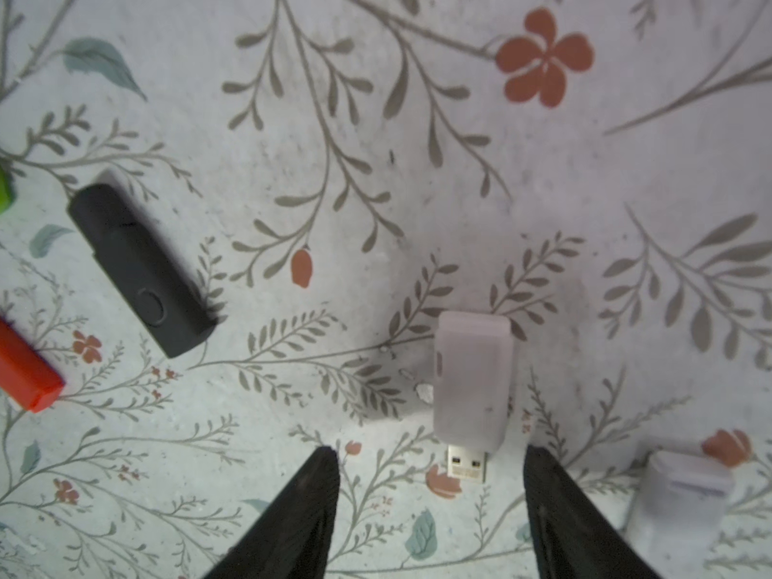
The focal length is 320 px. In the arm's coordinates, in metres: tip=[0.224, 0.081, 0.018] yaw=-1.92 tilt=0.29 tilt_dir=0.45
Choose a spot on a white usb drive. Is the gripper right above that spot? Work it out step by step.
White usb drive: pixel (472, 380)
Spot straight below the gripper: (439, 442)
Gap right in the picture: about 0.010 m
Gap up in the picture: about 0.027 m
Picture right, in the arm's axes = (cos(yaw), sin(yaw)) = (cos(-1.92), sin(-1.92)) = (-0.342, -0.940)
Picture up, in the arm's axes = (-sin(yaw), cos(yaw)) = (0.940, -0.342)
Move = gap right * picture right + gap up * picture up = 0.010 * (-0.342, -0.940) + 0.027 * (0.940, -0.342) = (0.022, -0.019) m
Target = tip + move = (0.224, 0.081) + (0.022, -0.019) = (0.246, 0.062) m
Length of the move = sqrt(0.022^2 + (-0.019)^2) = 0.029 m
Lined up (within 0.02 m)? 0.029 >= 0.02, so no
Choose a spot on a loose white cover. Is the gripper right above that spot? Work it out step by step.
Loose white cover: pixel (681, 495)
Spot straight below the gripper: (439, 442)
Gap right in the picture: about 0.065 m
Gap up in the picture: about 0.002 m
Picture right, in the arm's axes = (cos(yaw), sin(yaw)) = (cos(-1.92), sin(-1.92)) = (-0.342, -0.940)
Picture up, in the arm's axes = (-sin(yaw), cos(yaw)) = (0.940, -0.342)
Move = gap right * picture right + gap up * picture up = 0.065 * (-0.342, -0.940) + 0.002 * (0.940, -0.342) = (-0.020, -0.062) m
Target = tip + move = (0.224, 0.081) + (-0.020, -0.062) = (0.204, 0.019) m
Length of the move = sqrt((-0.020)^2 + (-0.062)^2) = 0.065 m
Lined up (within 0.02 m)? 0.065 >= 0.02, so no
